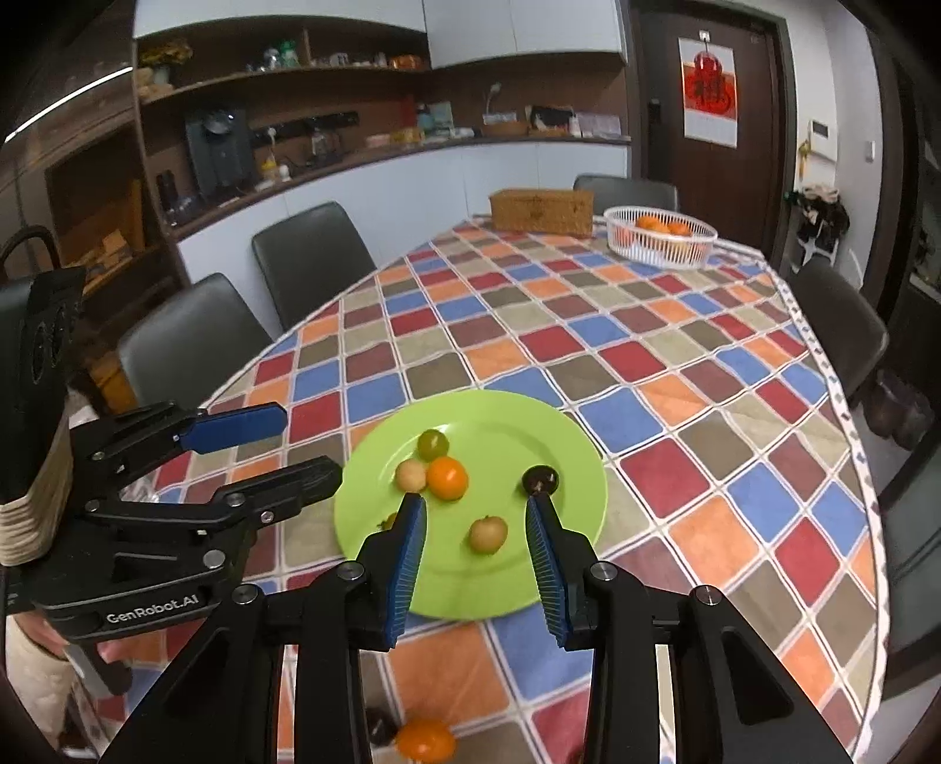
Prompt: Would the claim that the orange at 446,476 is smaller than the wicker box at 544,210 be incorrect for the real objects?
Response: no

Prompt: If the left arm grips the wicker box at 544,210 across its width and the right arm grips the orange at 446,476 the same way, which arm's gripper is open wider, left arm or right arm?
Response: left arm

